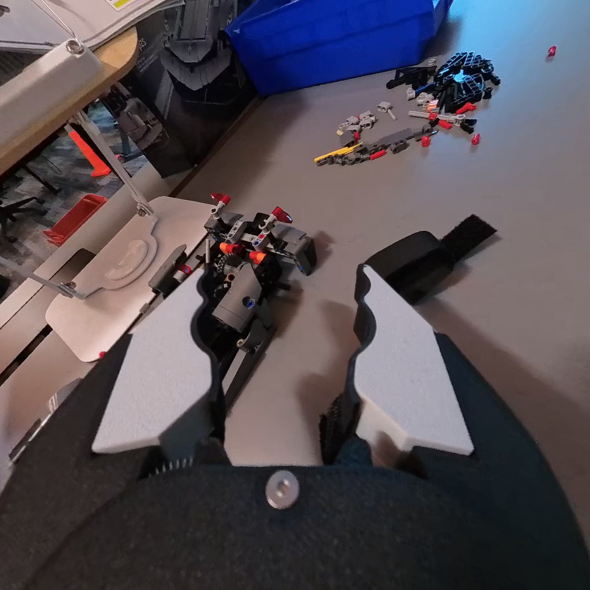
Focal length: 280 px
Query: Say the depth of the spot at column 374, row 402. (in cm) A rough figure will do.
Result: Around 7 cm.
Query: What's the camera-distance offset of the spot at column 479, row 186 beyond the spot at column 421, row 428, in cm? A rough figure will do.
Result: Around 17 cm.
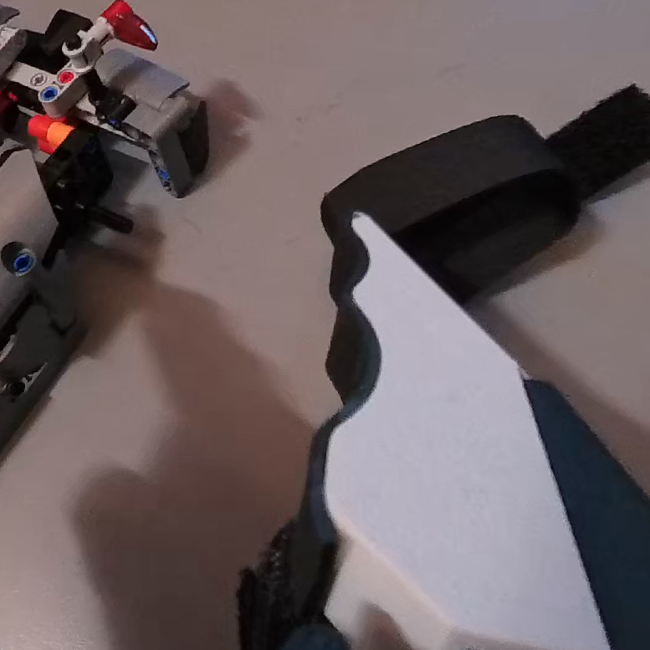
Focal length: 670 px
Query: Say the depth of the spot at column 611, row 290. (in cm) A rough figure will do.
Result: Around 20 cm.
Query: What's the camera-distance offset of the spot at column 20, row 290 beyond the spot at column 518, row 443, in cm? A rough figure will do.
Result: Around 7 cm.
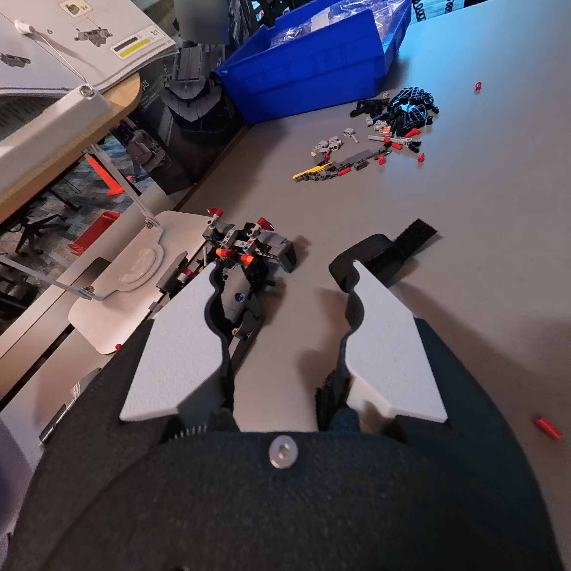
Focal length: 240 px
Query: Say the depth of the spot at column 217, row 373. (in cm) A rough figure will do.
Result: Around 7 cm.
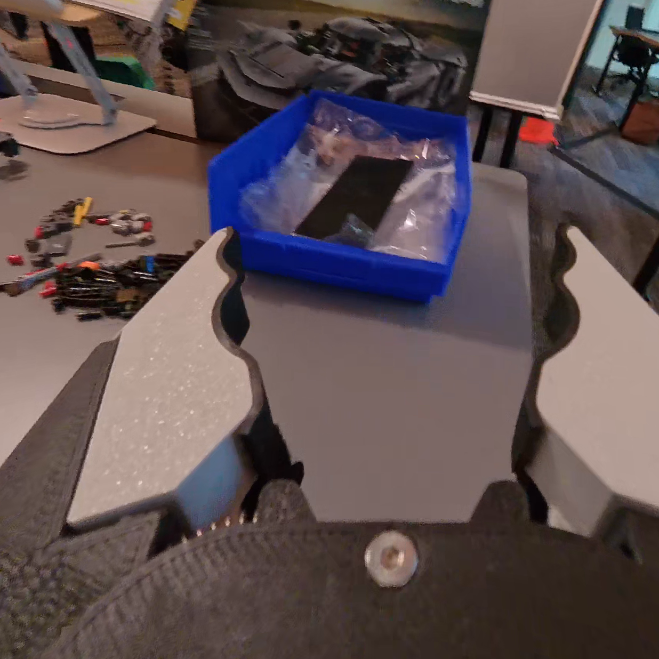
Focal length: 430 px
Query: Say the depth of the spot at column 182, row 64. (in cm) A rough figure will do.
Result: Around 211 cm.
